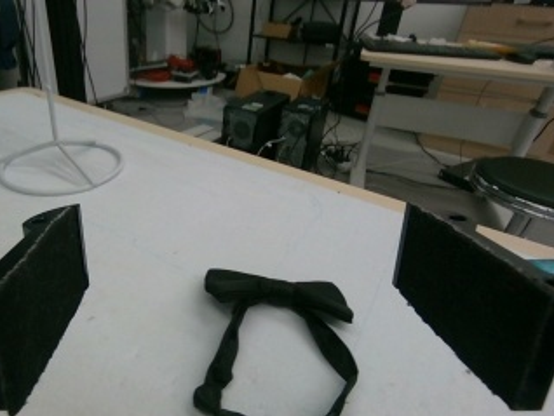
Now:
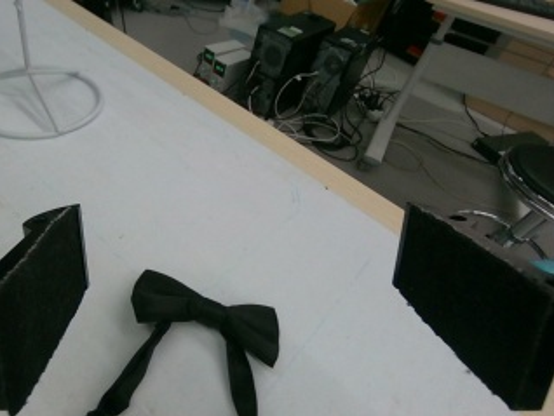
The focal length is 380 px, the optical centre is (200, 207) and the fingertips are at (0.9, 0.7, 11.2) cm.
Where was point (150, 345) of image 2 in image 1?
[234, 327]
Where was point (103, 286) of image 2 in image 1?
[173, 291]
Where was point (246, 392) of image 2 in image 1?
[337, 348]
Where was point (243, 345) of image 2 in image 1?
[317, 313]
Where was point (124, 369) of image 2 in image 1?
[220, 345]
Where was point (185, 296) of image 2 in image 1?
[254, 279]
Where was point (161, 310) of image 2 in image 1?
[236, 289]
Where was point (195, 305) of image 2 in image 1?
[265, 284]
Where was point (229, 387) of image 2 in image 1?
[318, 350]
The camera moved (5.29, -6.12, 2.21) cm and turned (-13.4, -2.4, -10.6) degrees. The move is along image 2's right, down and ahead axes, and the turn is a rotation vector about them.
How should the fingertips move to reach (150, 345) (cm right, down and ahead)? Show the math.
In image 1: (234, 327)
Lens distortion: small
Corrected for the turn = (234, 327) rotated by (13.4, 2.4, 10.6) degrees = (234, 241)
Shift in y = 241 - 345 = -104 px
Pixels from centre = 241 - 207 = 34 px
Depth = (focal length * move down - pixels from centre * move ahead) / shift = (380 * (-6.12) - 34 * 2.21) / (-104) = (-2325.6 - 75.14) / (-104) = -2400.74 / (-104) = 23.1 cm
Right of the camera = (x - centre x) * depth / focal length = (150 - 200) * 23.1 / 380 = -3.0 cm
Down from the camera = (y - centre y) * depth / focal length = (345 - 207) * 23.1 / 380 = 8.4 cm
Offset = (right, down, depth) - fingertips = (-3.0, 8.4, 23.1) - (0.9, 0.7, 11.2) = (-3.9, 7.7, 11.9) cm
Between the fingers? no
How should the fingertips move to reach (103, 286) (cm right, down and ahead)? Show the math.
In image 1: (173, 291)
Lens distortion: small
Corrected for the turn = (173, 291) rotated by (13.4, 2.4, 10.6) degrees = (183, 196)
Shift in y = 196 - 286 = -90 px
Pixels from centre = 196 - 207 = -11 px
Depth = (focal length * move down - pixels from centre * move ahead) / shift = (380 * (-6.12) - (-11) * 2.21) / (-90) = (-2325.6 - (-24.31)) / (-90) = -2301.29 / (-90) = 25.6 cm
Right of the camera = (x - centre x) * depth / focal length = (103 - 200) * 25.6 / 380 = -6.5 cm
Down from the camera = (y - centre y) * depth / focal length = (286 - 207) * 25.6 / 380 = 5.3 cm
Offset = (right, down, depth) - fingertips = (-6.5, 5.3, 25.6) - (0.9, 0.7, 11.2) = (-7.4, 4.6, 14.4) cm
Between the fingers? no
